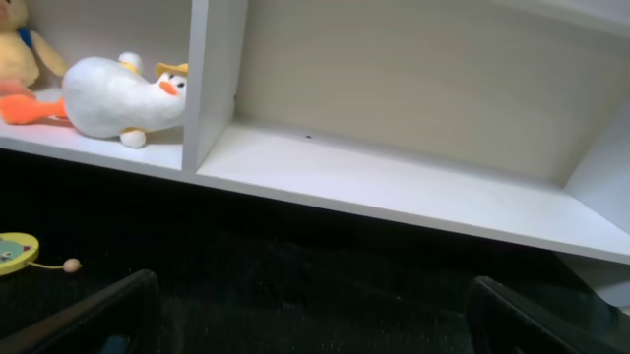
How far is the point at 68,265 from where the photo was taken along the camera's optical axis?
26.8 centimetres

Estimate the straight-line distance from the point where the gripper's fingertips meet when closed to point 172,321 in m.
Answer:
0.200

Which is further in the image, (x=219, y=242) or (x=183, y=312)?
(x=219, y=242)

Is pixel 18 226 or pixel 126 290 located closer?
pixel 126 290

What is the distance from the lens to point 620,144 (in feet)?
1.349

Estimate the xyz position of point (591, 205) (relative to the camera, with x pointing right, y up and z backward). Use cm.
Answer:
(37.0, -3.3, -42.6)

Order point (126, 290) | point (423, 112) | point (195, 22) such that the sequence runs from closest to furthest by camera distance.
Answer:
point (126, 290) < point (195, 22) < point (423, 112)

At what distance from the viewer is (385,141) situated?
1.472ft

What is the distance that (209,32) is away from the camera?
24.8 centimetres

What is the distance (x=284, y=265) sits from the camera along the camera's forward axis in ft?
1.057

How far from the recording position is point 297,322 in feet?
0.884

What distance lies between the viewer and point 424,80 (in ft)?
1.372

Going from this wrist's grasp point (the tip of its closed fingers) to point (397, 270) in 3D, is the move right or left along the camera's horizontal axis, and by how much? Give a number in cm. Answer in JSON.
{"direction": "right", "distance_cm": 9.0}

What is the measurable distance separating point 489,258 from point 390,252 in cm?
13.5

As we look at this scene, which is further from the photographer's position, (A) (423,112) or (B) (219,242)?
(A) (423,112)

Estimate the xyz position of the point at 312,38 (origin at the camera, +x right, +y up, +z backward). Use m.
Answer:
(-0.001, 0.174, -0.394)

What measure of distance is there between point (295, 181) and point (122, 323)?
9.28 inches

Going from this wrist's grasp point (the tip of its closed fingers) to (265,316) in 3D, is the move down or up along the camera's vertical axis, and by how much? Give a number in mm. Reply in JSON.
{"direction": "down", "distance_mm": 83}

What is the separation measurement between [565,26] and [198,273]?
503 mm

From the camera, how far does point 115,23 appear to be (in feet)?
1.276

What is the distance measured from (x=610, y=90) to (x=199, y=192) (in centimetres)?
55.0

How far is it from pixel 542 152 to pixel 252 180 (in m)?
0.428

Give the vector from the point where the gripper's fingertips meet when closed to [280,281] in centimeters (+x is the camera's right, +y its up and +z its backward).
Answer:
(-3.2, -6.5, -20.3)

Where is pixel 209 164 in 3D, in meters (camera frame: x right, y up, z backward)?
(-0.098, 0.014, -0.302)

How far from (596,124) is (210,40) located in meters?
0.512

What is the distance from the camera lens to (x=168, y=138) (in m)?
0.318

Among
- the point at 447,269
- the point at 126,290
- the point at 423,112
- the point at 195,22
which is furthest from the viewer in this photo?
the point at 423,112
